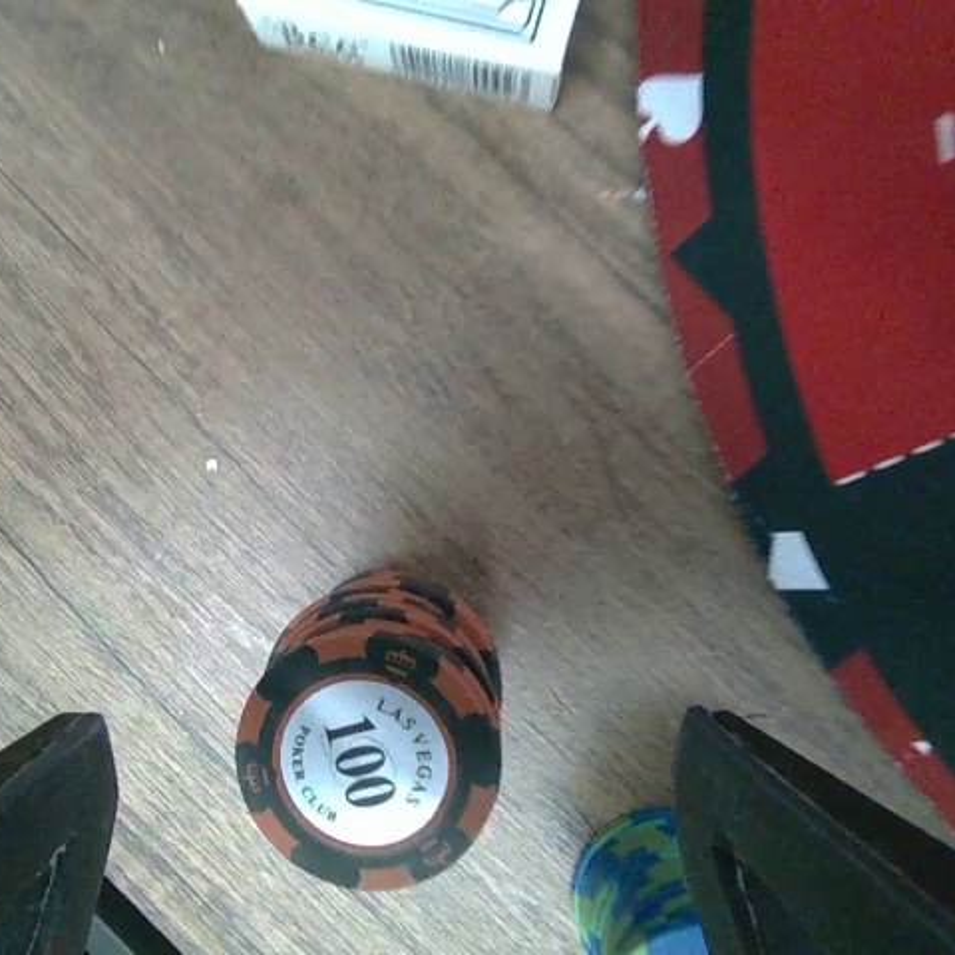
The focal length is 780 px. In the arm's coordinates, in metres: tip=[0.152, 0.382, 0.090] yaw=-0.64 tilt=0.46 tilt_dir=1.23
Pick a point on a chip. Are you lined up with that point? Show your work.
Chip: at (369, 731)
Going straight down, the gripper lands at: (409, 716)
Gap right in the image ≈ -0.005 m
Gap up in the image ≈ -0.003 m
Image right, in the arm's axes = (cos(yaw), sin(yaw)) = (cos(-0.64), sin(-0.64)) = (0.802, -0.597)
Image up, in the arm's axes = (-sin(yaw), cos(yaw)) = (0.597, 0.802)
Move = gap right × image right + gap up × image up = -0.005 × (0.802, -0.597) + (-0.003) × (0.597, 0.802) = (-0.006, 0.001) m
New position = tip + move = (0.152, 0.382) + (-0.006, 0.001) = (0.146, 0.383) m
Distance to move = √((-0.006)² + 0.001²) = 0.006 m
Lined up (within 0.02 m)? 0.006 < 0.02, so yes
